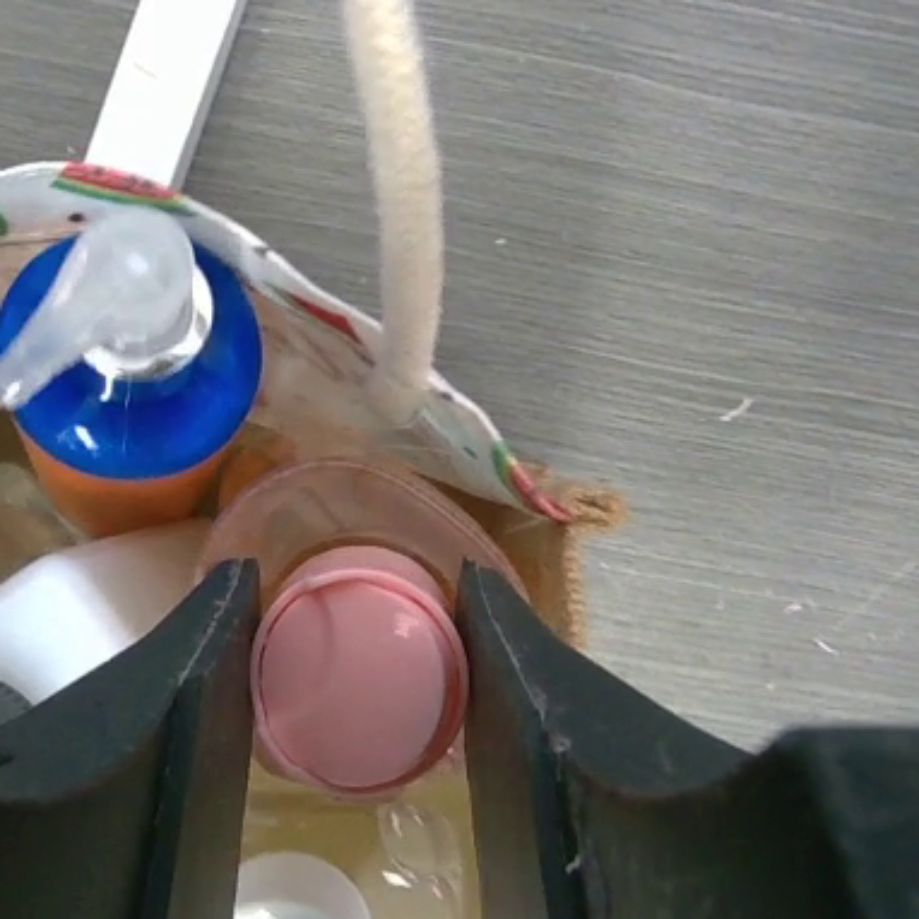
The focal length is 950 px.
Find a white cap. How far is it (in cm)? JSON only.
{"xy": [121, 297], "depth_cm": 16.4}
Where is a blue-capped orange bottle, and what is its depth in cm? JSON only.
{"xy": [126, 369], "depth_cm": 17.9}
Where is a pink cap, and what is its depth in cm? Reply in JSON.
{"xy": [362, 674], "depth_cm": 12.7}
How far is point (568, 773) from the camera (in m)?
0.069
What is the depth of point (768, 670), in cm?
33.3
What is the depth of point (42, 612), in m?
0.172
